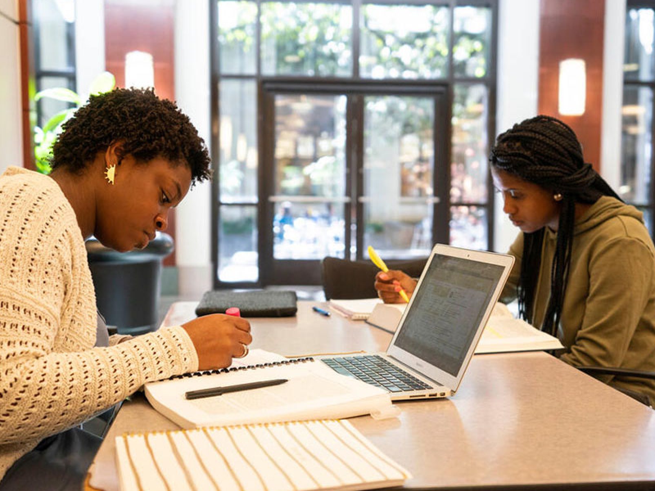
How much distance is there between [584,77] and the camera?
6580 mm

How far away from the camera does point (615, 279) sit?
1.83 metres

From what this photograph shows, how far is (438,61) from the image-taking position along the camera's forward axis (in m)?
6.98

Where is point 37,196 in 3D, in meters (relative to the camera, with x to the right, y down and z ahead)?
(-0.47, -0.08, 1.15)

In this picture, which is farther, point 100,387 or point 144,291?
point 144,291

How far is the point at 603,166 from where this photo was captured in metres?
6.73

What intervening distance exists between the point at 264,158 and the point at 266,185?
27 centimetres

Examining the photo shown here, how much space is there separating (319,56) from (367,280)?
4.54m

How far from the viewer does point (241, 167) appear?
6861mm

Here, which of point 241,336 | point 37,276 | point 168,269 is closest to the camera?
point 37,276

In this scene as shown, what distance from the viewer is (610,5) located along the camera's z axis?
6.73 metres

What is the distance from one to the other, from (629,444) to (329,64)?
20.6ft

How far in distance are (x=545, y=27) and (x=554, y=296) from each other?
5.27 m

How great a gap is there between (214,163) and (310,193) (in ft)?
3.20

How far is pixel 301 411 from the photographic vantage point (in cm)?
107

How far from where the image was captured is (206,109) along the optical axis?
21.5 feet

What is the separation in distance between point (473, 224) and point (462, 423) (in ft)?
20.4

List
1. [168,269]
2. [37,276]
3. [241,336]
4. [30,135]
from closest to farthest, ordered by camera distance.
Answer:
[37,276] < [241,336] < [30,135] < [168,269]

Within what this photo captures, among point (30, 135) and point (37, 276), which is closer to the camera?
point (37, 276)

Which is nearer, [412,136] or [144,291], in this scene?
[144,291]

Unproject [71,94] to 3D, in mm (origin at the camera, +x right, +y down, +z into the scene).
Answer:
(-1964, -1157, 5419)

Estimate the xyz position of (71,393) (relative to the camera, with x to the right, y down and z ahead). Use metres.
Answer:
(-0.38, 0.22, 1.05)

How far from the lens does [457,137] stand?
702 centimetres
